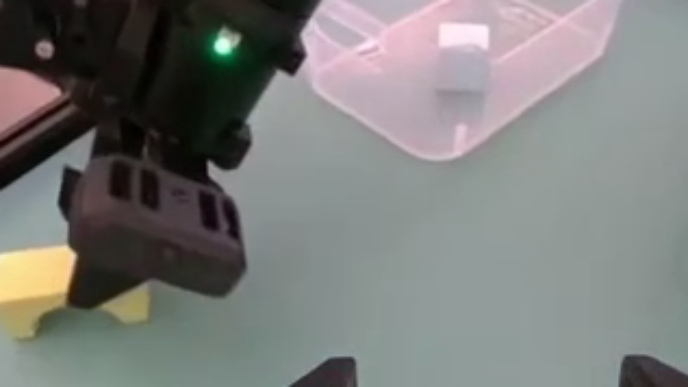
Please report the distance between the lens and the spot at pixel (x=335, y=114).
1) 19.9 centimetres
2) 94.7 centimetres
3) 43.4 centimetres
4) 206.3 centimetres
3) 43.4 centimetres
Please report the distance between the lens and the spot at pixel (x=411, y=18).
1) 71.7 centimetres
2) 50.1 centimetres
2) 50.1 centimetres
Please report the distance between the lens and the spot at pixel (x=595, y=225).
1) 75.7 centimetres
2) 35.6 centimetres
3) 160.7 centimetres
4) 16.8 centimetres
2) 35.6 centimetres
Please report the distance between the lens and the spot at pixel (x=428, y=238).
1) 78.9 centimetres
2) 35.9 centimetres
3) 380.9 centimetres
4) 173.3 centimetres
2) 35.9 centimetres
Please report the distance between the lens and the spot at pixel (x=669, y=244).
1) 57.1 centimetres
2) 34.3 centimetres
2) 34.3 centimetres
Please report the distance between the lens and the spot at pixel (x=285, y=127).
1) 42.8 centimetres
2) 21.2 centimetres
3) 174.6 centimetres
4) 86.5 centimetres
1) 42.8 centimetres
Camera distance of the spot at pixel (x=621, y=138)?
1) 59.1 centimetres
2) 18.3 centimetres
3) 40.0 centimetres
4) 27.1 centimetres
3) 40.0 centimetres
Please estimate how far the spot at pixel (x=595, y=225) lies from the spot at pixel (x=285, y=127).
1) 13.2 centimetres
2) 18.8 centimetres
2) 18.8 centimetres
